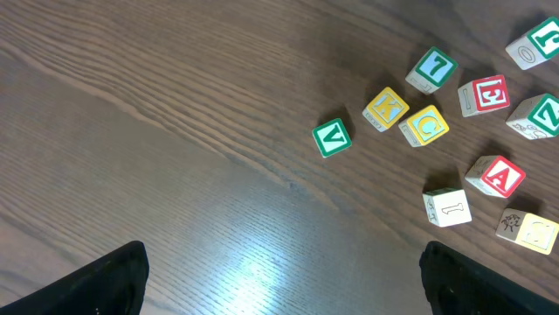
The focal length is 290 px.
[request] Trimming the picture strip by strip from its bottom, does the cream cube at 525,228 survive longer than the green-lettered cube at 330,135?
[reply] no
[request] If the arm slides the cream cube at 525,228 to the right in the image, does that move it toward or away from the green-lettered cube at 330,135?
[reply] away from
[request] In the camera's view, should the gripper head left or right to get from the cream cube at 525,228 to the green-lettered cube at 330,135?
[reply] left
